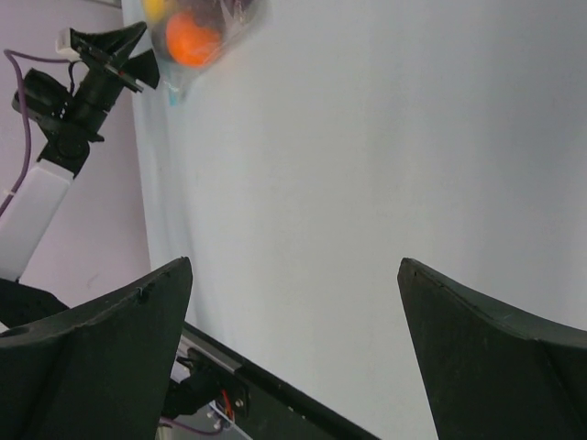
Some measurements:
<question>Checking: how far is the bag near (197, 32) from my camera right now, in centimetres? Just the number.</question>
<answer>50.1</answer>
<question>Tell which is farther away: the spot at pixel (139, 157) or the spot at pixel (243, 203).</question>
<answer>spot at pixel (139, 157)</answer>
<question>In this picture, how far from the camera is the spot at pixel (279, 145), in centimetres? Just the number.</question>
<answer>48.9</answer>
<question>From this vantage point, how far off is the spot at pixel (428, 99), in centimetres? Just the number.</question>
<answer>34.5</answer>
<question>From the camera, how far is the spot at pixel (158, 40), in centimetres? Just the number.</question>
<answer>57.8</answer>
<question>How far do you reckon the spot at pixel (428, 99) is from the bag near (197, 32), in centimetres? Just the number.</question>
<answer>34.3</answer>
